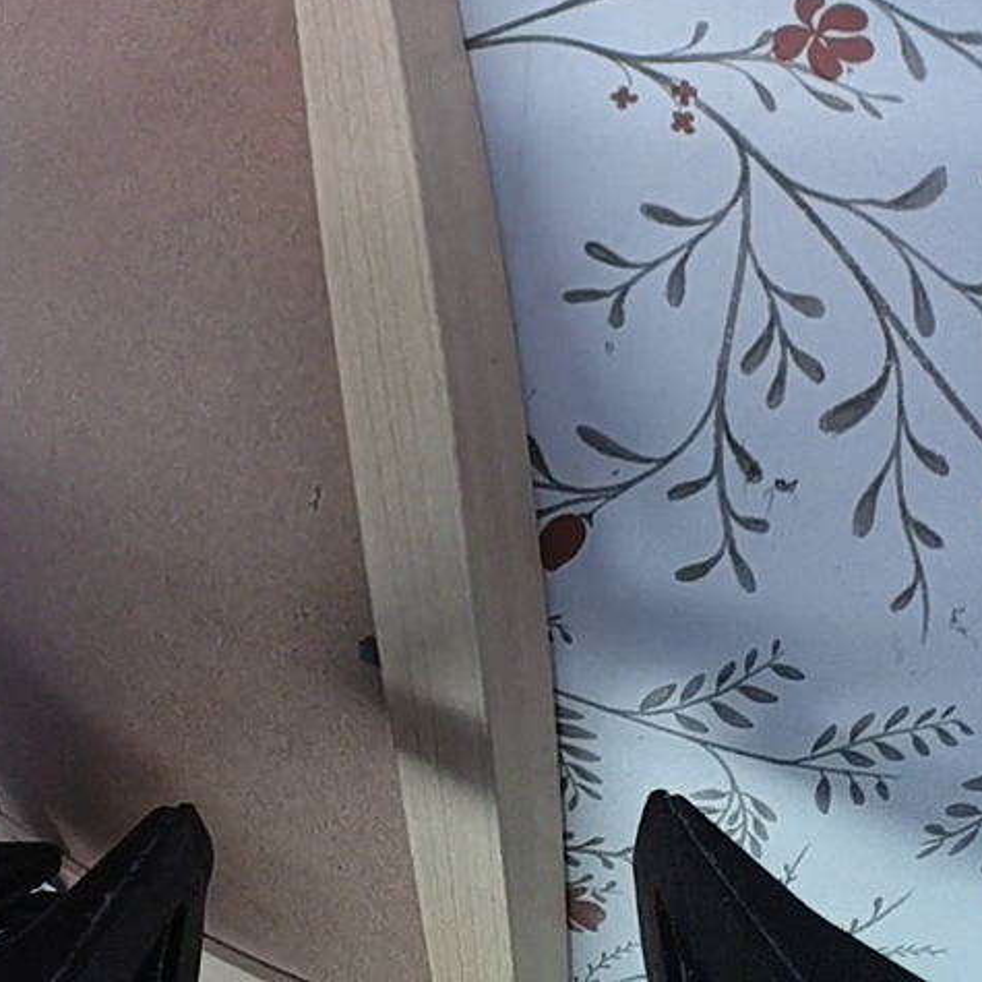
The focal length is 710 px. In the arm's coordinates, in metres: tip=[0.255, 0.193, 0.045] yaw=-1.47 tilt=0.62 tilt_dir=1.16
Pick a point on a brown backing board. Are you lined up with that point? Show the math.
Brown backing board: pixel (81, 402)
Where the gripper would land, going straight down: (477, 785)
Gap right in the image ≈ -0.116 m
Gap up in the image ≈ 0.063 m
Image right, in the arm's axes = (cos(yaw), sin(yaw)) = (cos(-1.47), sin(-1.47)) = (0.101, -0.995)
Image up, in the arm's axes = (-sin(yaw), cos(yaw)) = (0.995, 0.101)
Move = gap right * image right + gap up * image up = -0.116 * (0.101, -0.995) + 0.063 * (0.995, 0.101) = (0.051, 0.122) m
Target = tip + move = (0.255, 0.193) + (0.051, 0.122) = (0.306, 0.315) m
Length of the move = sqrt(0.051^2 + 0.122^2) = 0.132 m
Lined up (within 0.02 m)? 0.132 >= 0.02, so no
